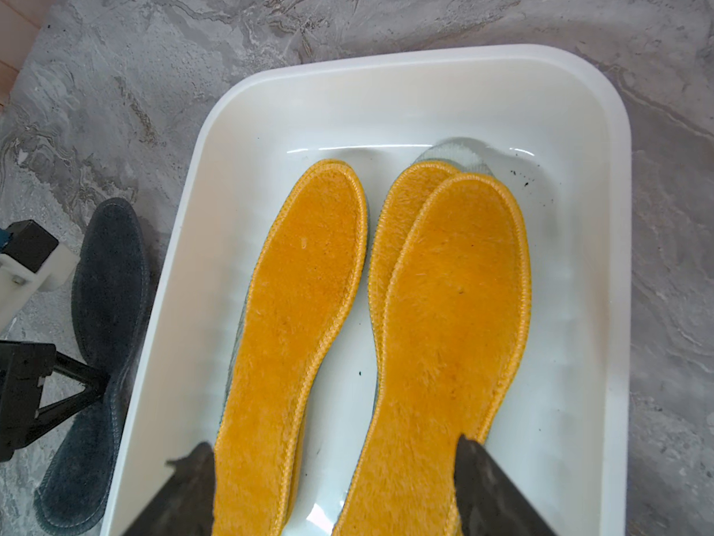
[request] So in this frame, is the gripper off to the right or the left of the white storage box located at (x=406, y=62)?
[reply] Left
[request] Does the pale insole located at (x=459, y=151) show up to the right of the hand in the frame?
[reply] Yes
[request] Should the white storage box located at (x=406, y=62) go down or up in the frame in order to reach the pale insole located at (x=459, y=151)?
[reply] Down
